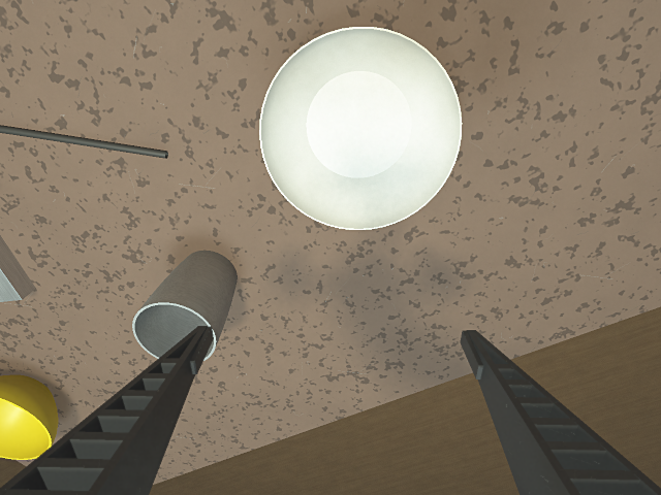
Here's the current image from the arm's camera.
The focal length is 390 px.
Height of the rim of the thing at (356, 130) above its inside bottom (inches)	1.5 in
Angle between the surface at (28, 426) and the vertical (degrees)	39 degrees
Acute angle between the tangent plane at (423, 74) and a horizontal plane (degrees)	54 degrees
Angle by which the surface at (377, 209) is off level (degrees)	56 degrees
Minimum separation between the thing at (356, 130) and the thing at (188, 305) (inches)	4.0 in
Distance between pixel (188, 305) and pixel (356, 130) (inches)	7.2 in
